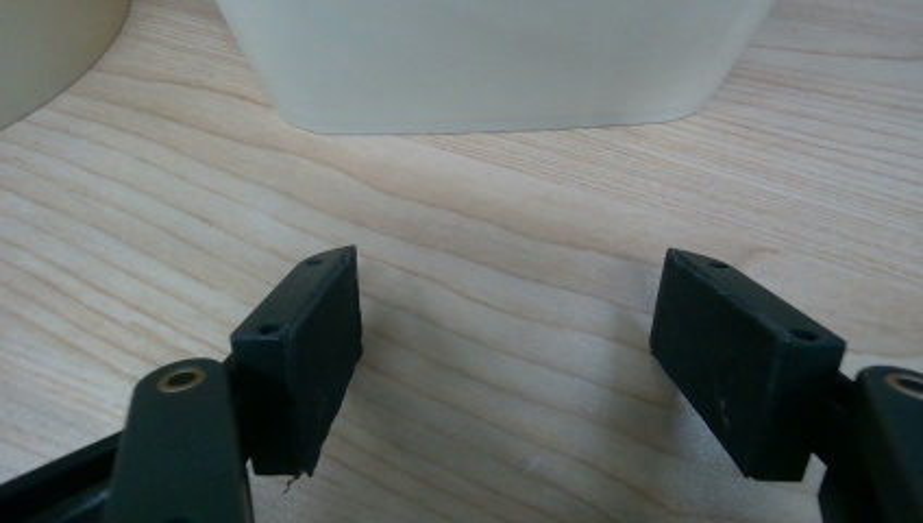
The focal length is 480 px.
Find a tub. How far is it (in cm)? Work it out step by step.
Location: (488, 66)
Opposite edges: (253, 67), (730, 67)
Apparent size = 730 - 253 = 477 px
True size ~ 10.9 cm
Distance from the camera = focal length * true size / apparent size = 480 * 10.9 / 477 = 11.0 cm
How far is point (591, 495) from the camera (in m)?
0.092
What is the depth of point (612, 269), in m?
0.116
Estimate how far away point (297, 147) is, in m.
0.136
